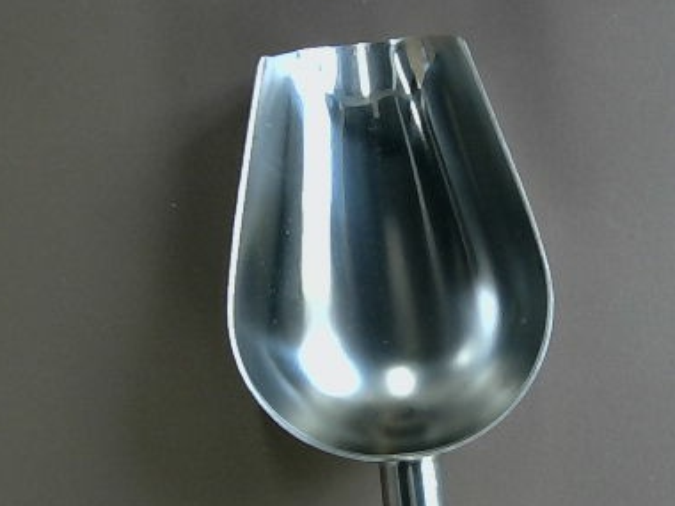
The estimated distance from the surface at (214, 297) to the surface at (540, 286) is 11 cm.
The estimated distance from the surface at (427, 311) to the surface at (109, 368) is 12 cm.
In camera coordinates, the surface at (494, 52) has a depth of 29 cm.
As the crow flies, the surface at (569, 235) to the surface at (587, 487) is 9 cm.
Judging by eye, the surface at (569, 235) is 28 cm from the camera.
Seen from the camera, the surface at (540, 286) lies at a depth of 24 cm.
